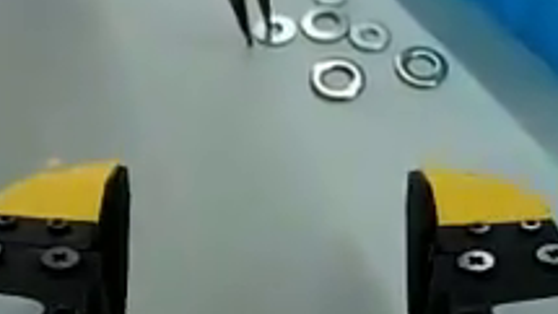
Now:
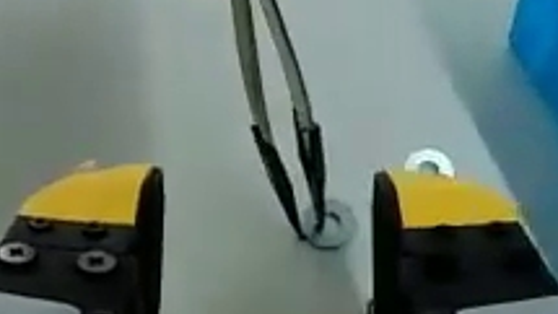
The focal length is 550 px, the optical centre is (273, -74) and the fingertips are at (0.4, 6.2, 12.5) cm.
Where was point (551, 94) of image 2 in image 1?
out of view
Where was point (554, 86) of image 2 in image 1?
out of view
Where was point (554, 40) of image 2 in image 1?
out of view
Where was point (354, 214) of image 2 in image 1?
[284, 25]
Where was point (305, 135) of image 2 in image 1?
out of view
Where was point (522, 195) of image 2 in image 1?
out of view
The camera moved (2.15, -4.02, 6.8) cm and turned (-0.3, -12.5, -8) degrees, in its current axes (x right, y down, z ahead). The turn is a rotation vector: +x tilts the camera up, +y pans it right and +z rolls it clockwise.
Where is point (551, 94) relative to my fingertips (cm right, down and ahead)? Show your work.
Same point in image 1: out of view, so can't triangulate
Depth ≈ 16.2 cm
Right of the camera ≈ 9.4 cm
Down from the camera ≈ 5.7 cm
Offset = (right, down, depth) - fingertips = (9.4, 5.7, 16.2) - (0.4, 6.2, 12.5) = (9.0, -0.5, 3.7) cm
Is that point where the fingertips would close? no
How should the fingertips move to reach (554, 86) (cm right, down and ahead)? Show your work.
Same point in image 1: out of view, so can't triangulate
Depth ≈ 16.0 cm
Right of the camera ≈ 9.3 cm
Down from the camera ≈ 5.4 cm
Offset = (right, down, depth) - fingertips = (9.3, 5.4, 16.0) - (0.4, 6.2, 12.5) = (8.9, -0.8, 3.5) cm
Is that point where the fingertips would close? no
